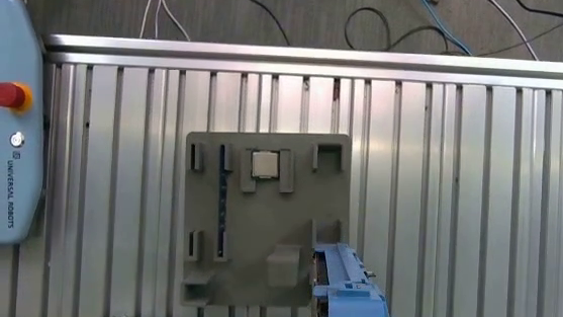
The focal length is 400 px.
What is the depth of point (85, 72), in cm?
51.3
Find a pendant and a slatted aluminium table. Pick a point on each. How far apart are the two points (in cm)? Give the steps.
Pendant: pixel (15, 164), depth ≈ 47.2 cm
Slatted aluminium table: pixel (485, 194), depth ≈ 52.0 cm
Difference across the image ≈ 57.9 cm
Depth difference = 52.0 - 47.2 = 4.8 cm
Total distance = √(difference across the image² + depth difference²) = √(57.9² + 4.8²) = 58.1 cm
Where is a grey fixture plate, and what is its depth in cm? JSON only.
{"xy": [268, 275], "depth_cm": 36.7}
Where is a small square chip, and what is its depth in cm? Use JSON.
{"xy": [265, 164], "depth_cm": 49.7}
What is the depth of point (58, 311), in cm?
50.6
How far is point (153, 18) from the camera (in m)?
1.365
